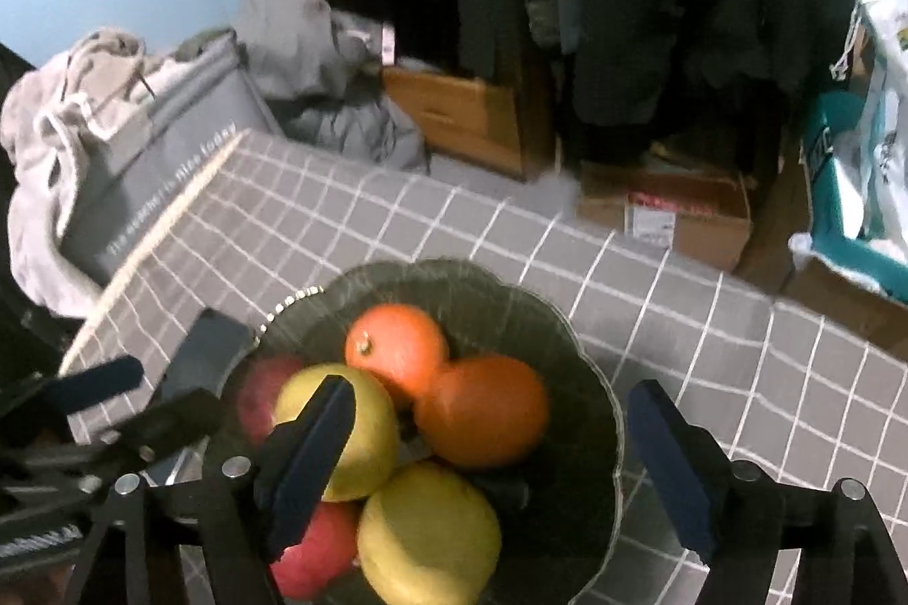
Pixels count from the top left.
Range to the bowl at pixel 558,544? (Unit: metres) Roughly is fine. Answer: 0.17 m
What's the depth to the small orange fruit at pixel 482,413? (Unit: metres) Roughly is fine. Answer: 0.18 m
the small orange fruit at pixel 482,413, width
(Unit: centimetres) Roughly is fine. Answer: 7 cm
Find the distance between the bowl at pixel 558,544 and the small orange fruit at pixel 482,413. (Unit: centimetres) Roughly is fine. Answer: 8 cm
